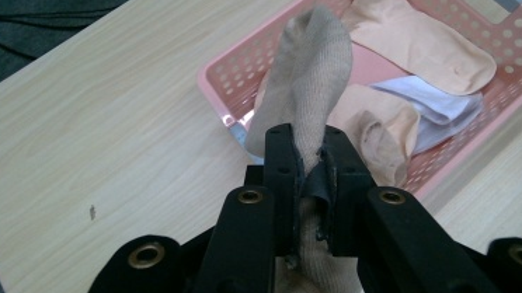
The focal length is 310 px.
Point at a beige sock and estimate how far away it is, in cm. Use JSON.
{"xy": [397, 31], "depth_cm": 37.5}
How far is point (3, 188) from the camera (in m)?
0.34
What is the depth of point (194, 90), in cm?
36.9
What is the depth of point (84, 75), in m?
0.38
